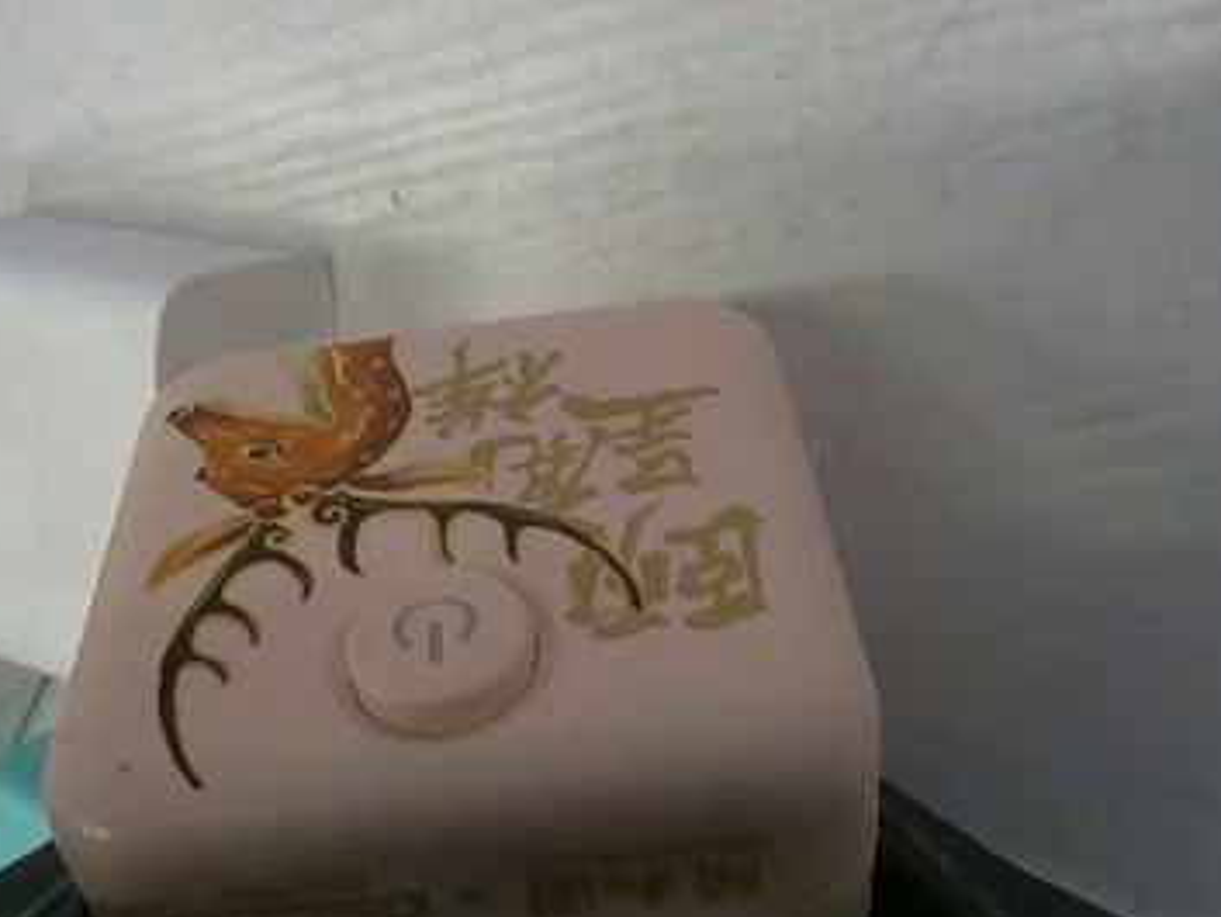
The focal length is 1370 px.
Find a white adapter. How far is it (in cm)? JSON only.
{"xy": [1, 347], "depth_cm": 15.2}
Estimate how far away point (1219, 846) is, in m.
0.136
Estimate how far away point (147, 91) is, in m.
0.170
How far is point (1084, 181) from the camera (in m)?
0.122
